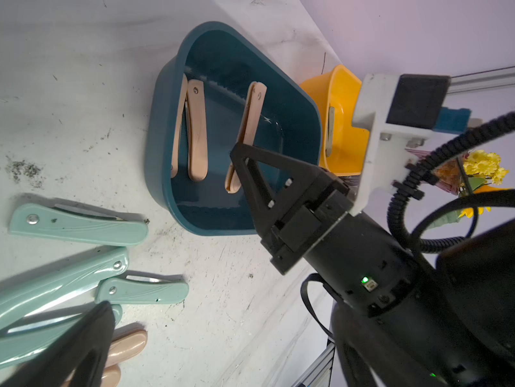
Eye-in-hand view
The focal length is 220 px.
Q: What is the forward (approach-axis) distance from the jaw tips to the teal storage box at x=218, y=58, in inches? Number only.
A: 7.2
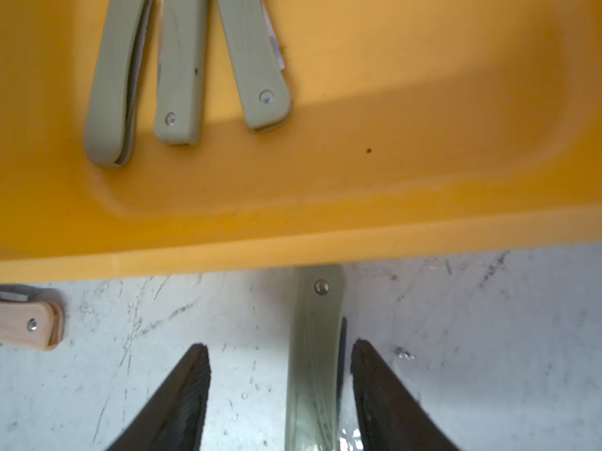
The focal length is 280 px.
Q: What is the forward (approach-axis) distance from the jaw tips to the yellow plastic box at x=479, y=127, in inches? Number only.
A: 1.9
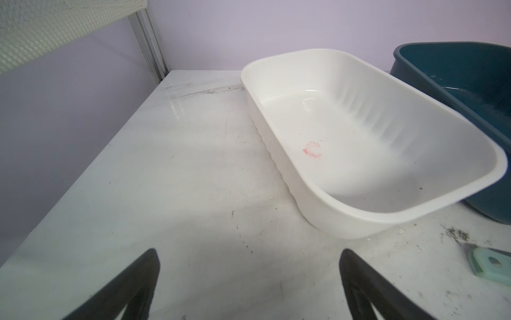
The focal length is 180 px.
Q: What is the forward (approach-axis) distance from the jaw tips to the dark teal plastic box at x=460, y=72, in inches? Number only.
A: 9.0
